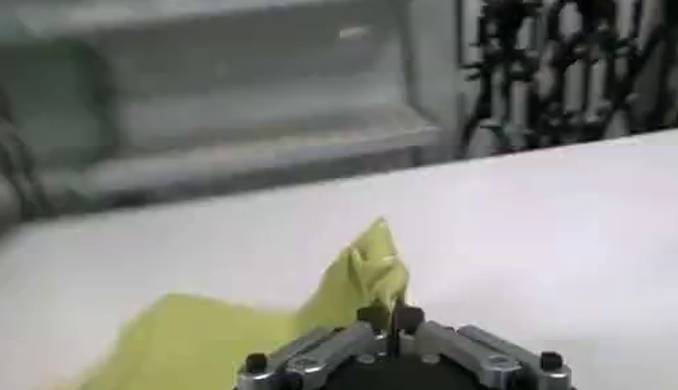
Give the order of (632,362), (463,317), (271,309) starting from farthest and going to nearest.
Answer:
(271,309)
(463,317)
(632,362)

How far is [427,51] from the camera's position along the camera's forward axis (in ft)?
4.02

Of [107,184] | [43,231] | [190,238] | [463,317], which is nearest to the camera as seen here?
[463,317]

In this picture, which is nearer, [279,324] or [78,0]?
[279,324]

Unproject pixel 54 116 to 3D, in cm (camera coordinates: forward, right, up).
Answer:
(124.1, -76.6, 21.0)

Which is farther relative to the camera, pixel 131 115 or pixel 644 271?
pixel 131 115

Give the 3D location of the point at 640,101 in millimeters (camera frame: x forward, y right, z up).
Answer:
(1441, 1016, 313)

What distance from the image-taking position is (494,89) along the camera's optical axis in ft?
4.21

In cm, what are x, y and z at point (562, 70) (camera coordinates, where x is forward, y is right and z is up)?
(122.3, 63.0, 34.9)

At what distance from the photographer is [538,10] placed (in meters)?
1.07

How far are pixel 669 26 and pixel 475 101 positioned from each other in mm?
601

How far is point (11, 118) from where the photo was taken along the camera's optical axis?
0.94 m

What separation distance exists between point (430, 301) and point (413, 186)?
0.27 meters

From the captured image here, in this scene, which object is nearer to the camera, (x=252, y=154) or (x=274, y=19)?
(x=252, y=154)

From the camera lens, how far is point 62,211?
3.455 ft

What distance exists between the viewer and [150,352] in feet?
1.17

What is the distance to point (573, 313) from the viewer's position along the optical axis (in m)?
0.33

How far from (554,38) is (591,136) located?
35.3 cm

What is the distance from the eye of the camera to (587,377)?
0.27 metres

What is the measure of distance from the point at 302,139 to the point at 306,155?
0.285 ft

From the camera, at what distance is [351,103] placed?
1.44 m

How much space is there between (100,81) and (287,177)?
0.61 meters

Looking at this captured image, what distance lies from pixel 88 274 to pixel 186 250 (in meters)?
0.10
